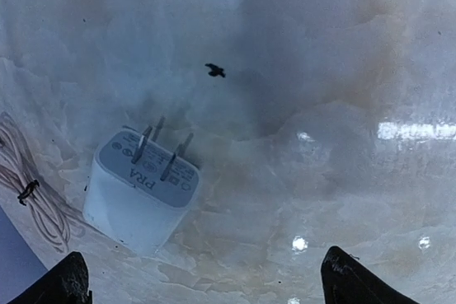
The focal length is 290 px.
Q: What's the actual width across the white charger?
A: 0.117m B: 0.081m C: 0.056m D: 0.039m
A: D: 0.039m
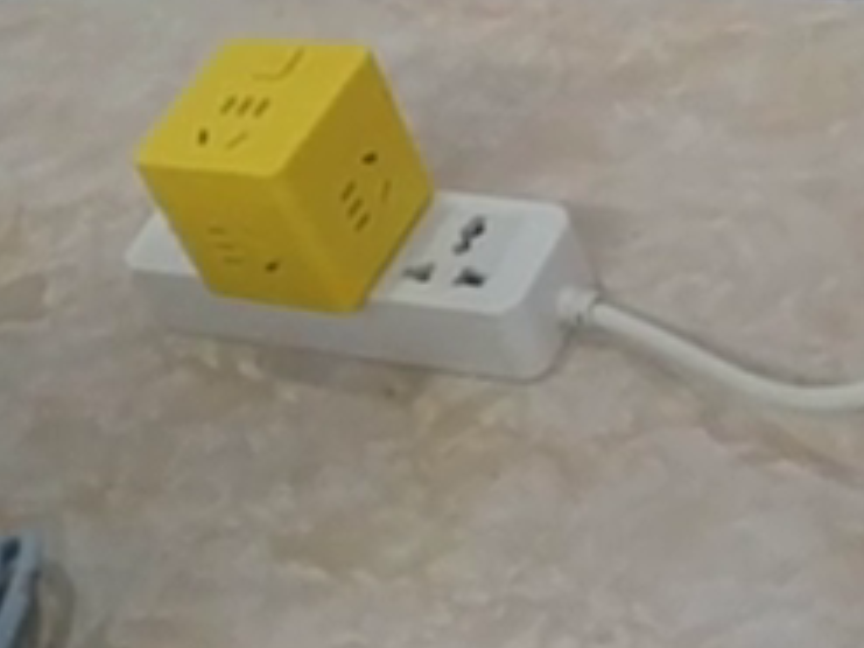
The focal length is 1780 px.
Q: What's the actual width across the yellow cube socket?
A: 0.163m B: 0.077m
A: B: 0.077m
